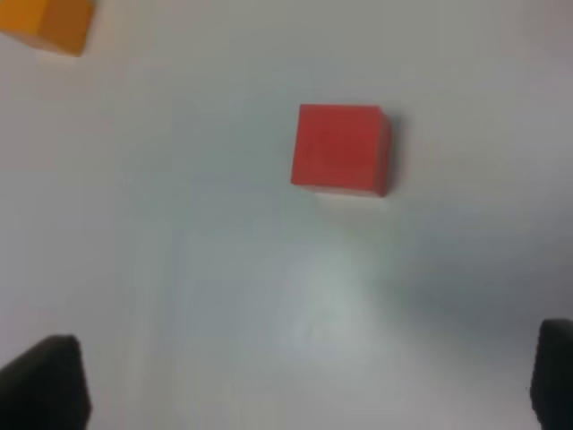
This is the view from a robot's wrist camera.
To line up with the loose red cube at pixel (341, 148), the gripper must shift right.
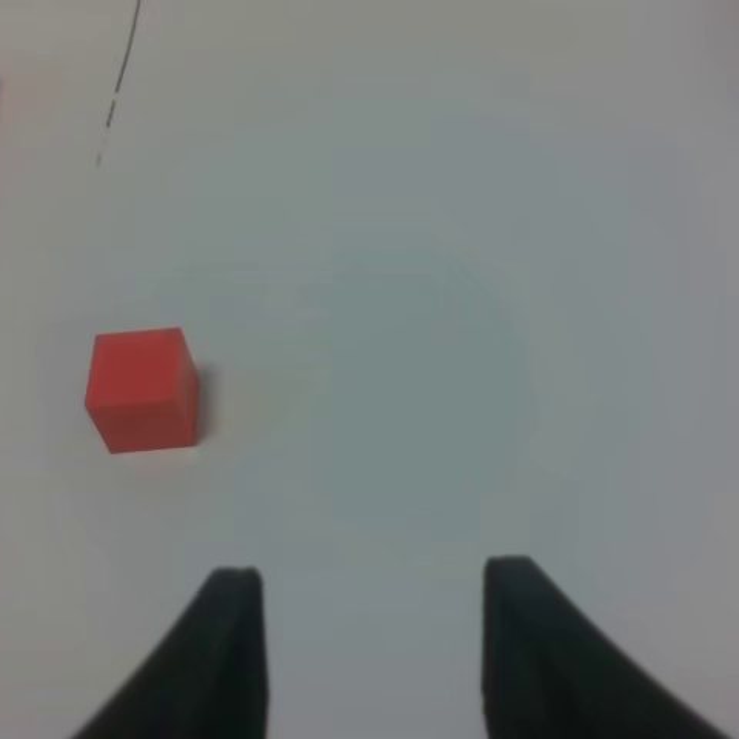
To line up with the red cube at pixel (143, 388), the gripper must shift left.
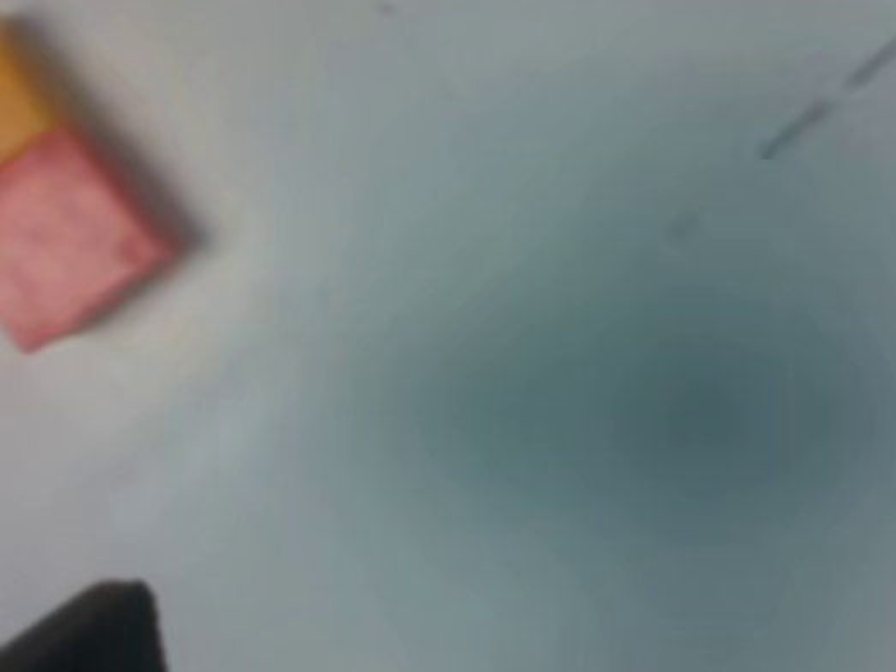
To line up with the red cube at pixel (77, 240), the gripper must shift left.
